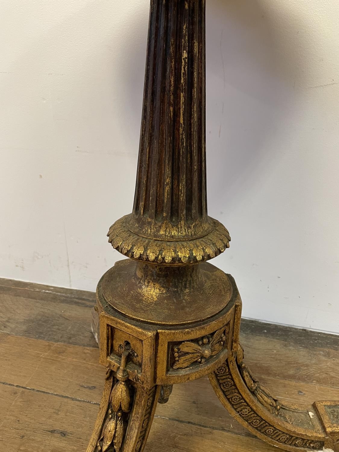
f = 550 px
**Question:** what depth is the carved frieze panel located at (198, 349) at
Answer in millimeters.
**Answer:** Roughly 676 mm from the viewpoint.

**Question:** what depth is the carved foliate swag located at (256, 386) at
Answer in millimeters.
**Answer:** Roughly 788 mm from the viewpoint.

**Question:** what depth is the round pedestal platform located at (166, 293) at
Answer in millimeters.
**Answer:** Roughly 707 mm from the viewpoint.

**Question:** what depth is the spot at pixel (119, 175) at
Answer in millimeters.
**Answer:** Roughly 992 mm from the viewpoint.

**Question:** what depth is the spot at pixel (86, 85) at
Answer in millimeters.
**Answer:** Roughly 932 mm from the viewpoint.

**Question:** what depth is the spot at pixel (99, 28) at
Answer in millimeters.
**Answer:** Roughly 890 mm from the viewpoint.

